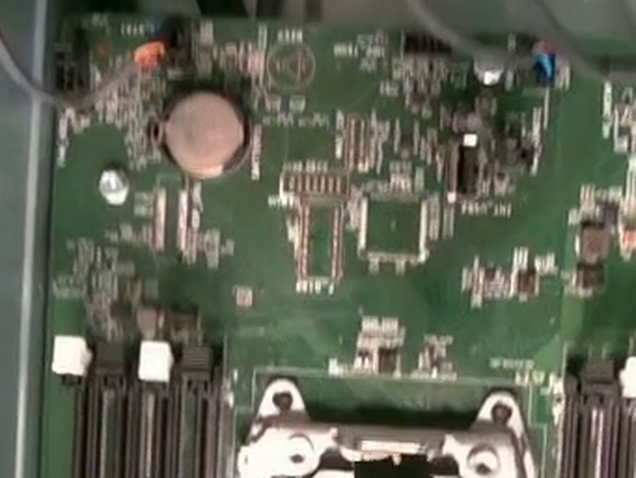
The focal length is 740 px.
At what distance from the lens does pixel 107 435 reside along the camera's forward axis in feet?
0.645

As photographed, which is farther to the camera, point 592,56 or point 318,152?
point 318,152

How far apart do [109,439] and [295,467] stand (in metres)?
0.049

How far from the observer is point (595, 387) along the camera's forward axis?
0.574ft

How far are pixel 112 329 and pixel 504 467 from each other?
105mm

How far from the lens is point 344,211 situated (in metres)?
0.190

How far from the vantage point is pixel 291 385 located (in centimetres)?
19.4

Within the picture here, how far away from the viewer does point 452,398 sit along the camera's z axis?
0.629 ft

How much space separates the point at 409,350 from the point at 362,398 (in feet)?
0.057

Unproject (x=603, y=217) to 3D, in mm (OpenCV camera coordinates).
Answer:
(73, -5, 185)

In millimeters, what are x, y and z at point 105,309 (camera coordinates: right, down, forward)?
(-55, 18, 195)

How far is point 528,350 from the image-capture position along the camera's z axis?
190 mm

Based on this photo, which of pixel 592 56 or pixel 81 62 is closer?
pixel 592 56

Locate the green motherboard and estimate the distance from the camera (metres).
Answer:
(392, 215), 0.189 metres

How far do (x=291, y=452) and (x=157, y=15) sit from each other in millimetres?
116

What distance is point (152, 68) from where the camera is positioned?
0.621 ft

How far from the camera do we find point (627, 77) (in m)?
0.172
